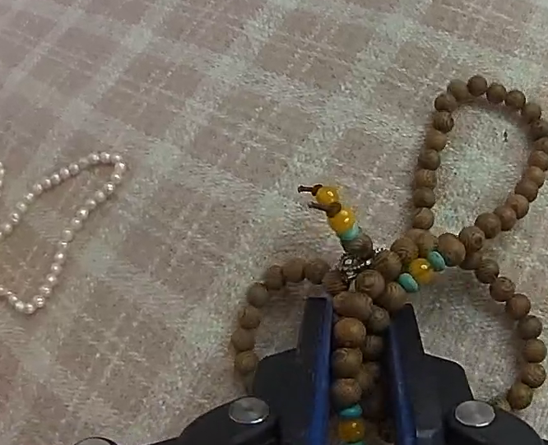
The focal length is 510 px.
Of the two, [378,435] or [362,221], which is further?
[362,221]

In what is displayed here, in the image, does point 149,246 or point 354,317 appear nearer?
point 354,317

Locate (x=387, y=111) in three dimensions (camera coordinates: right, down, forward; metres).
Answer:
(0.036, -0.035, 0.155)

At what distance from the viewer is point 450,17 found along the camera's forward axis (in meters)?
0.164

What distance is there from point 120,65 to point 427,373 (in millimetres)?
163

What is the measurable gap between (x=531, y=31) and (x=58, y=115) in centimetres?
18.4

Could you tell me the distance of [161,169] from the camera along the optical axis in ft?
0.543

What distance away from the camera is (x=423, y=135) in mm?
149

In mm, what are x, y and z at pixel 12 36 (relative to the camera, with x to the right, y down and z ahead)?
(-135, -88, 218)

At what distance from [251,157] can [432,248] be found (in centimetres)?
6.5

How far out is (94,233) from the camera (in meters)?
0.162

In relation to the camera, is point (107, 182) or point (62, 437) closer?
point (62, 437)

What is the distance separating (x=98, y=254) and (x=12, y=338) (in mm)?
45

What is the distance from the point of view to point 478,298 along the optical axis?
0.413 feet

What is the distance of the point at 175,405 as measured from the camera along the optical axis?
134 millimetres

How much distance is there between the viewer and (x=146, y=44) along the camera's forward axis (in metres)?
0.191

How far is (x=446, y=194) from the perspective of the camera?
14.0 centimetres

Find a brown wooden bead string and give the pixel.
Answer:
(499,220)
